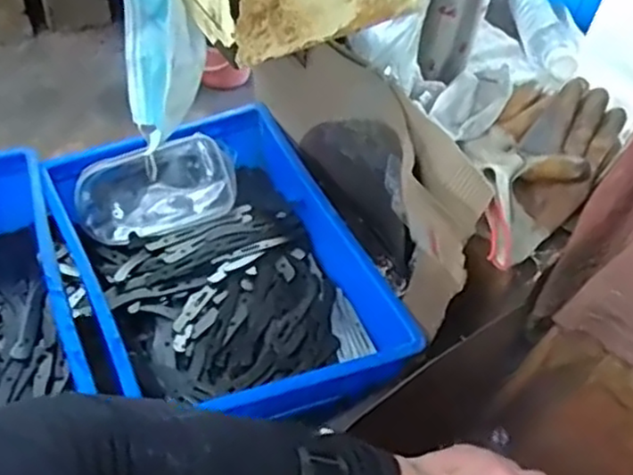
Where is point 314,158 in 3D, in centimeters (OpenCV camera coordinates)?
(-0.3, -9.9, 85.2)

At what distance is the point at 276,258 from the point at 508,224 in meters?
0.331

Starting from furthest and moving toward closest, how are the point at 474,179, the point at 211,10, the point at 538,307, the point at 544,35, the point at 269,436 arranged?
the point at 544,35 > the point at 538,307 > the point at 474,179 > the point at 211,10 > the point at 269,436

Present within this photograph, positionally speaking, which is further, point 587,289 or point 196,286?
point 196,286

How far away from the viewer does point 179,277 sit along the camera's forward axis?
0.808m

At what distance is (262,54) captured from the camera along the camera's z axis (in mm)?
539

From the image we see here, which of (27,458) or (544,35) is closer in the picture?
(27,458)

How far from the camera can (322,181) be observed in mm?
873

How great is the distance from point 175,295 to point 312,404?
0.753 ft

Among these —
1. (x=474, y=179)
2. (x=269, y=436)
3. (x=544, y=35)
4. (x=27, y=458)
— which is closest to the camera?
(x=27, y=458)

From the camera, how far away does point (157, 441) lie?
0.342m

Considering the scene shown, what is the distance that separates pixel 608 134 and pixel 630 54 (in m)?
0.175

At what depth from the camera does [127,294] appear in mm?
783

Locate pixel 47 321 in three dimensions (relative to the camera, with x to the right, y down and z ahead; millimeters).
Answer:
(-304, 95, 765)

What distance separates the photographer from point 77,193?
2.713 ft

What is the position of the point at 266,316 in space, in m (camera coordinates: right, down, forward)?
(-0.059, 0.092, 0.788)

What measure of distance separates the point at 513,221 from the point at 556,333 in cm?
10.3

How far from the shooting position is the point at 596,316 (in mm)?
538

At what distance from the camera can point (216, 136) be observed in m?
0.895

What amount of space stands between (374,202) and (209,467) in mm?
481

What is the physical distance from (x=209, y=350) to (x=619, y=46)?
56.5 cm

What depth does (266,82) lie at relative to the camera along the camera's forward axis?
0.835 metres
